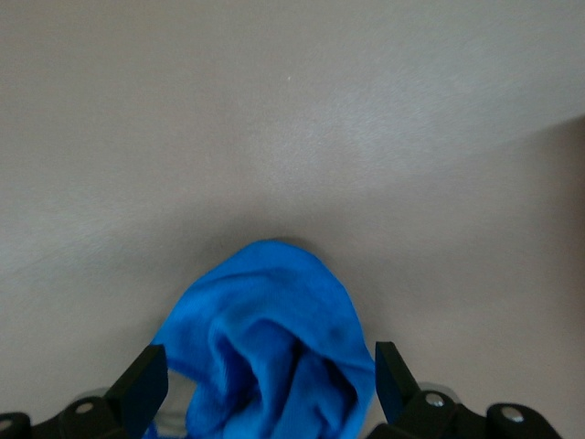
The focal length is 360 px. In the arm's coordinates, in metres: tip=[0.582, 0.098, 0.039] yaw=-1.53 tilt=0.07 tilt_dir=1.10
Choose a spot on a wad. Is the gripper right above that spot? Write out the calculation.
Wad: pixel (270, 343)
Spot straight below the gripper: (271, 349)
Offset right in the picture: about -0.001 m
Offset up in the picture: about 0.002 m
Picture right, in the arm's axes = (cos(yaw), sin(yaw)) = (cos(-1.53), sin(-1.53)) = (0.041, -0.999)
Picture up, in the arm's axes = (-sin(yaw), cos(yaw)) = (0.999, 0.041)
Move = offset right * picture right + offset up * picture up = -0.001 * (0.041, -0.999) + 0.002 * (0.999, 0.041) = (0.002, 0.001) m
New position = tip + move = (0.582, 0.098) + (0.002, 0.001) = (0.584, 0.099) m
Length of the move = sqrt(0.002^2 + 0.001^2) = 0.002 m
Lined up (within 0.02 m)? 0.002 < 0.02, so yes
